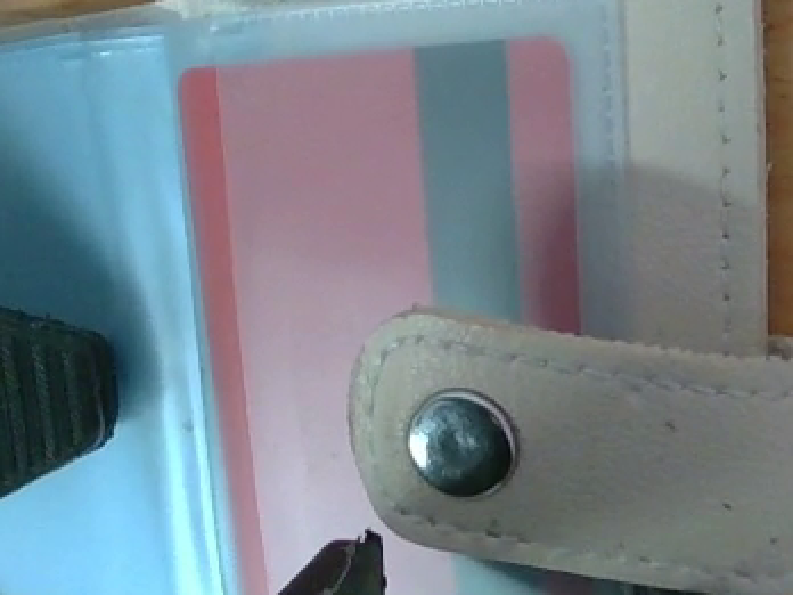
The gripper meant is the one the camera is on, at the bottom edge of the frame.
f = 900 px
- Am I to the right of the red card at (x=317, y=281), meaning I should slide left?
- Yes
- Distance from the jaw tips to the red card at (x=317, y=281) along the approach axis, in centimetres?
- About 2.4cm
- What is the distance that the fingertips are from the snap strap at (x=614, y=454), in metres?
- About 0.027m
